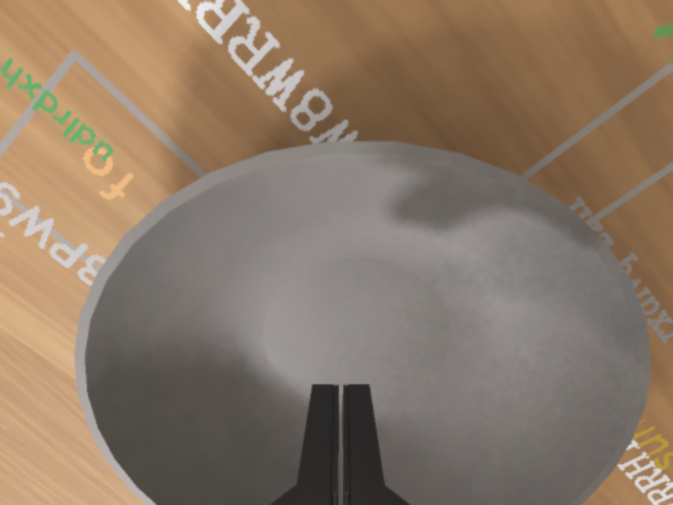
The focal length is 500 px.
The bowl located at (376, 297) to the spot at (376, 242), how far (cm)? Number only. 2.2
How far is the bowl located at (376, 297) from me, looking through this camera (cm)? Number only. 17.5
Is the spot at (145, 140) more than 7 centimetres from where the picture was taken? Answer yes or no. yes
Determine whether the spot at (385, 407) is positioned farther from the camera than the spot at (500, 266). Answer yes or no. yes
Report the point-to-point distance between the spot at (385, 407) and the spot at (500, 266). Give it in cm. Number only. 7.7
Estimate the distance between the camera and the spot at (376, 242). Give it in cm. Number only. 16.5
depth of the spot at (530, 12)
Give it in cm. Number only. 13.6
